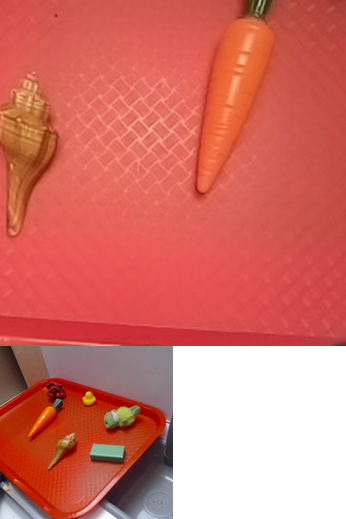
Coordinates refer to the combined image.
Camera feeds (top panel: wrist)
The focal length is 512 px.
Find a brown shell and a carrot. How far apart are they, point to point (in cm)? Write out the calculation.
Brown shell: at (25, 147), depth ≈ 27.3 cm
Carrot: at (234, 85), depth ≈ 27.6 cm
Offset in the image plane ≈ 11.8 cm
Depth offset = 27.6 − 27.3 = 0.3 cm
Distance = √(offset in the image plane² + depth offset²) = √(11.8² + 0.3²) = 11.8 cm
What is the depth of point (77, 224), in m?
0.288
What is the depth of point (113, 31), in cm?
29.8
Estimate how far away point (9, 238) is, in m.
0.289
